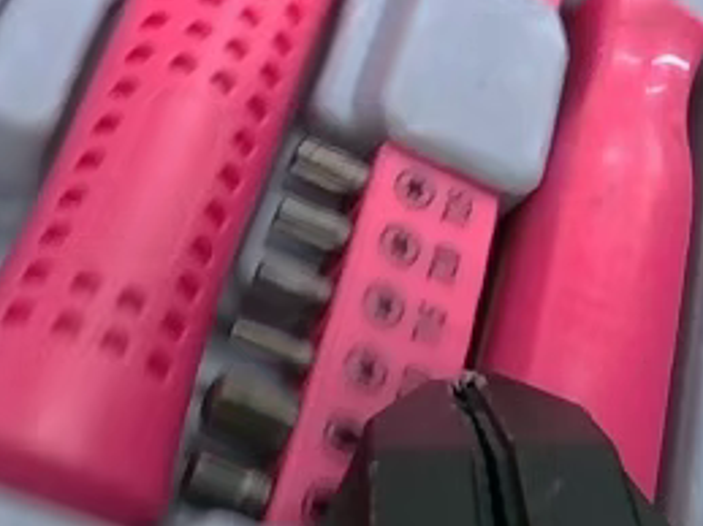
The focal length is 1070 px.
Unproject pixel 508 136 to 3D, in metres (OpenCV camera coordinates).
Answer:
(0.018, -0.014, 0.123)

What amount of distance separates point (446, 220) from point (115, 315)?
0.130 feet

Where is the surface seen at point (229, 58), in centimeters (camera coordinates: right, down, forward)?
(-1.3, -2.1, 11.3)

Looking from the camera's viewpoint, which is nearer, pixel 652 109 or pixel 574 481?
pixel 574 481

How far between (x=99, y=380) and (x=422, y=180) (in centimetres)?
4.4

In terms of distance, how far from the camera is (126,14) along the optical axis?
0.380 ft

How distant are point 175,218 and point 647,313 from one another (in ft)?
0.173

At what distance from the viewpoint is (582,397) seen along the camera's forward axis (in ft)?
0.367

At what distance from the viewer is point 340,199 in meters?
0.121

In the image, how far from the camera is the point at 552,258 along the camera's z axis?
12.0 centimetres

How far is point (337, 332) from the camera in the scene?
0.357 ft

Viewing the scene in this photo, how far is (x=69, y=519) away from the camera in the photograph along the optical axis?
9.1 cm

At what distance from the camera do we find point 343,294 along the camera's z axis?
0.111m

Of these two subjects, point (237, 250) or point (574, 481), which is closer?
point (574, 481)

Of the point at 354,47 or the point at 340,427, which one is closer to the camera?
the point at 340,427

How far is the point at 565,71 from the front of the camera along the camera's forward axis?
0.141 m

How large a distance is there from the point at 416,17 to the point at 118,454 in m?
0.063

